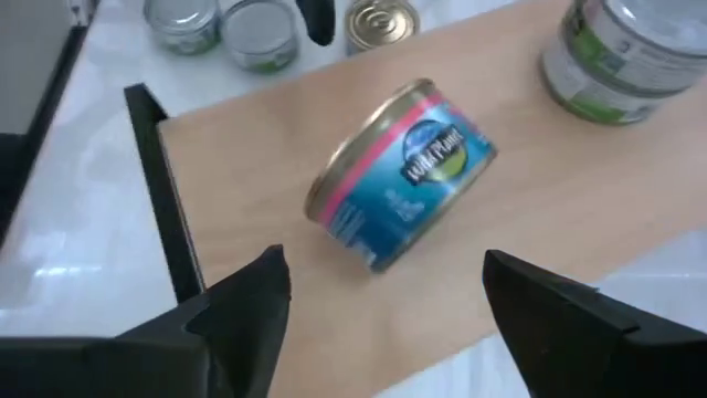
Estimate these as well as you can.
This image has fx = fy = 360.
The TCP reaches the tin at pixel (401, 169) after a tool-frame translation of 0 cm to the right, 2 cm up and 3 cm forward.
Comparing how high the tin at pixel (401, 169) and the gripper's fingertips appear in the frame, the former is higher.
